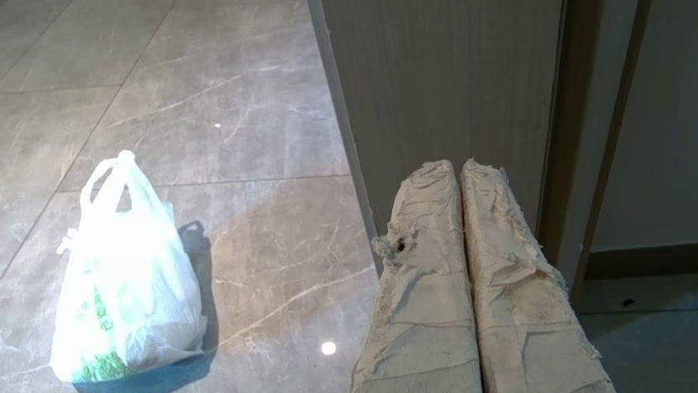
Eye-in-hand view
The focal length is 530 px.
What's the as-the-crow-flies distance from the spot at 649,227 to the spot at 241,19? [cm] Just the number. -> 136
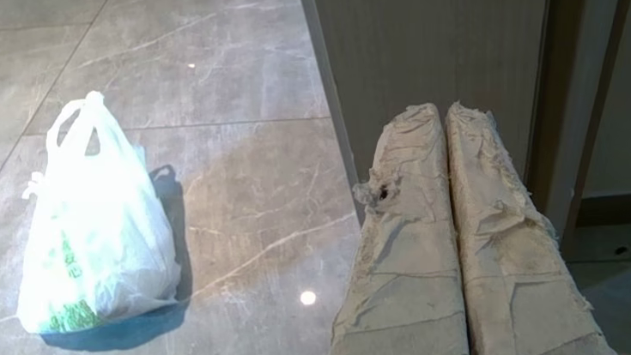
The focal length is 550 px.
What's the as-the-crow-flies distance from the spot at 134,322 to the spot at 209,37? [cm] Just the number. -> 74
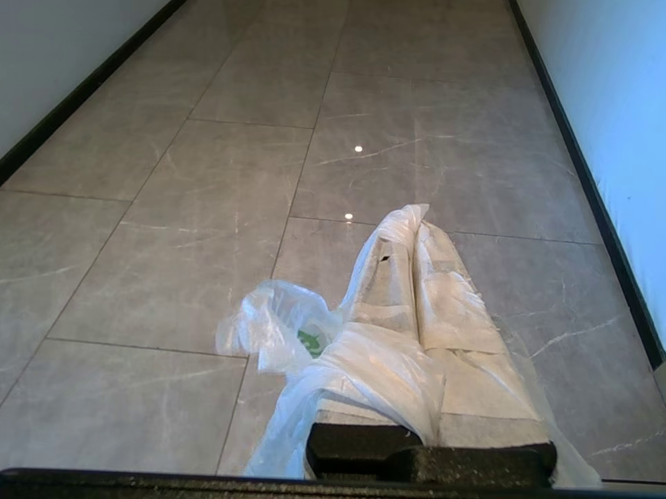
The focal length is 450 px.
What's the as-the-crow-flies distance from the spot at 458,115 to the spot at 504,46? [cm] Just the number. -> 66
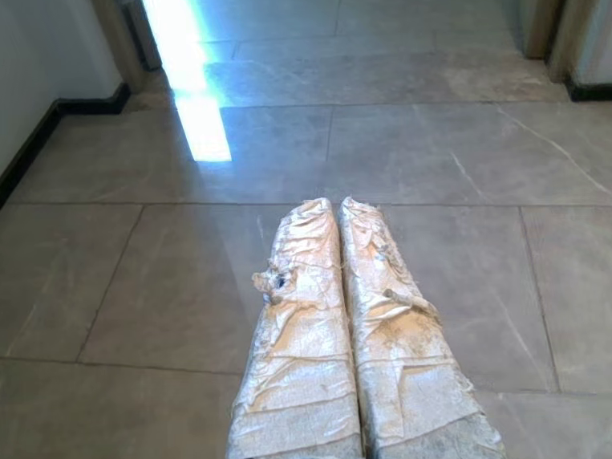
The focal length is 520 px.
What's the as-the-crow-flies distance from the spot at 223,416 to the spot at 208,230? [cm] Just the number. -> 42
